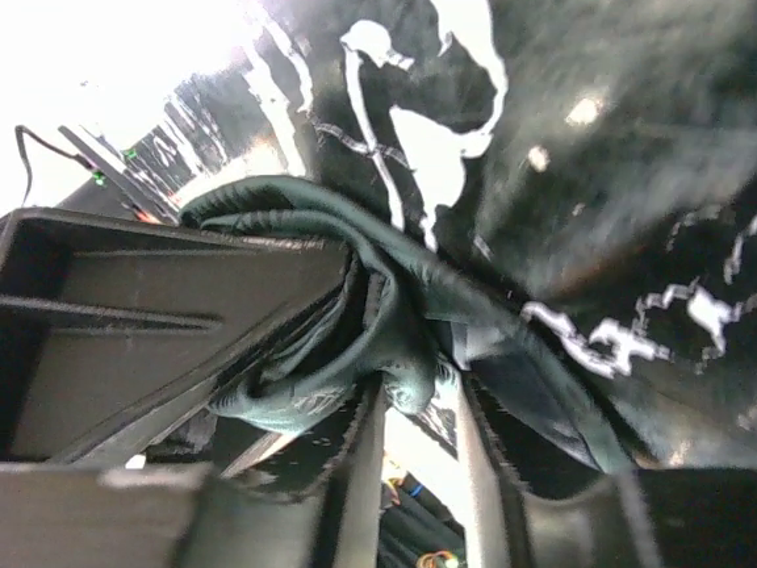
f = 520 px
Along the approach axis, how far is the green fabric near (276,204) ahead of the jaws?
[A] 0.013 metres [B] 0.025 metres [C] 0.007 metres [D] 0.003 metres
[B] 0.025 metres
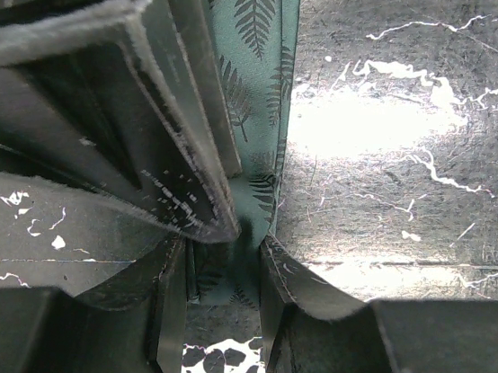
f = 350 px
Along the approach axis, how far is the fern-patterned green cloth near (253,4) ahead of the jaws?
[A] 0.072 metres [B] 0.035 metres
[A] 0.072 metres
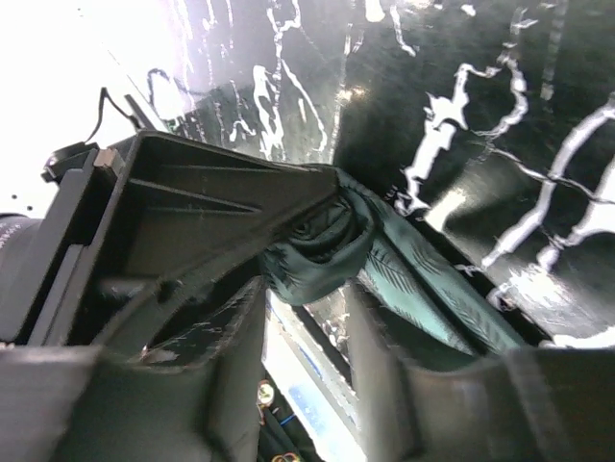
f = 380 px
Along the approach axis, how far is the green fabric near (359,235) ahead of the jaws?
0.020 metres.
